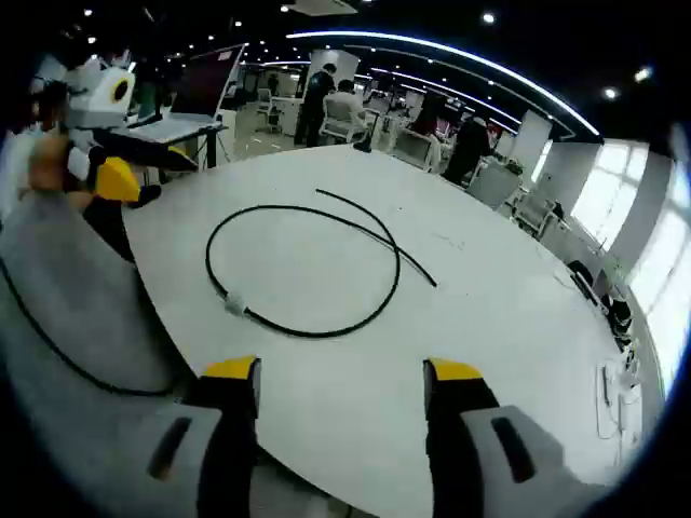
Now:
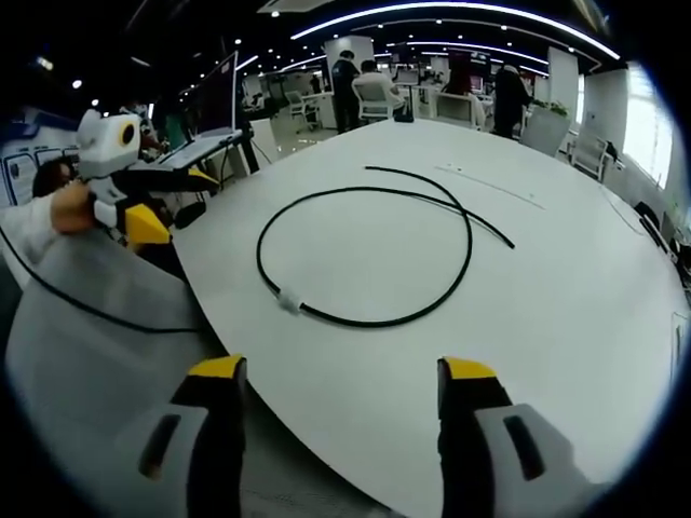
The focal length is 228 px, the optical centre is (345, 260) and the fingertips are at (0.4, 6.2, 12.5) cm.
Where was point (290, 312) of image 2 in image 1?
[235, 314]
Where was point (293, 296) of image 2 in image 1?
[239, 300]
